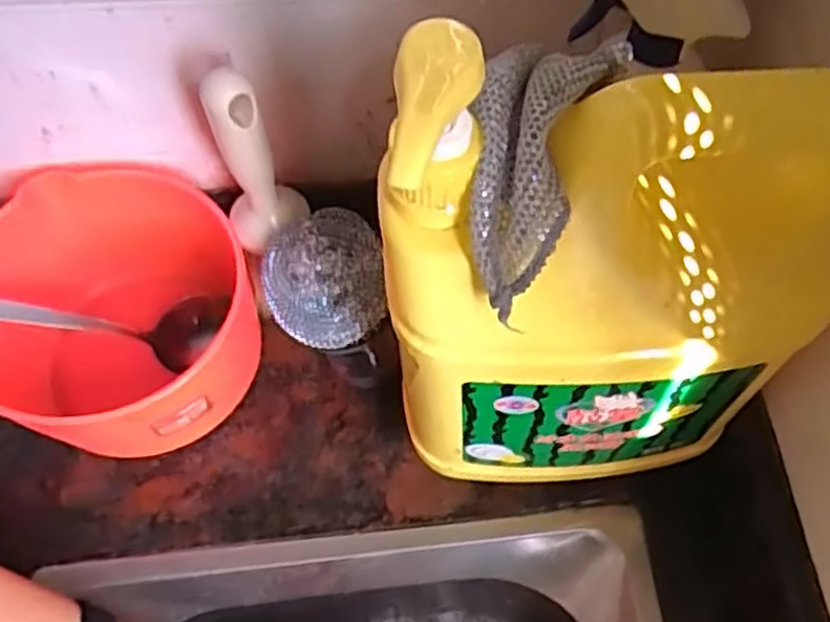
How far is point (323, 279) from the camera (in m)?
0.443
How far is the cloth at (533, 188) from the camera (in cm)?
28.0
